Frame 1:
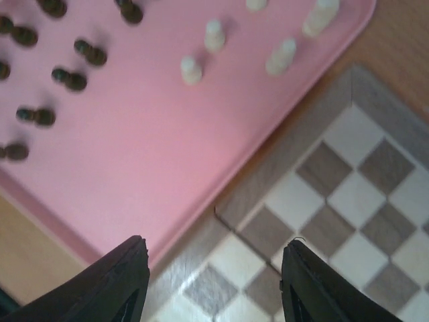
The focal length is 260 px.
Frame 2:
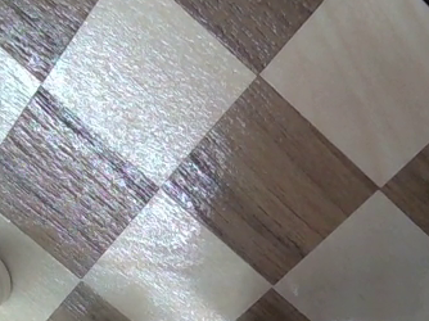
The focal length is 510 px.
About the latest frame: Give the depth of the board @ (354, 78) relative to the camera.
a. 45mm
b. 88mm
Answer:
b
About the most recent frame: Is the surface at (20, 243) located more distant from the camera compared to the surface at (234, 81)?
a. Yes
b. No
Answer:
a
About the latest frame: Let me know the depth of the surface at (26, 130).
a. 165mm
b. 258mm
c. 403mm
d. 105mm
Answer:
d
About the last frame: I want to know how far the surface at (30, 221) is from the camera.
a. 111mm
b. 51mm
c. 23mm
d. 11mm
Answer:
a
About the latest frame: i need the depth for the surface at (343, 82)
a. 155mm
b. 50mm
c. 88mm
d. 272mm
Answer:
c
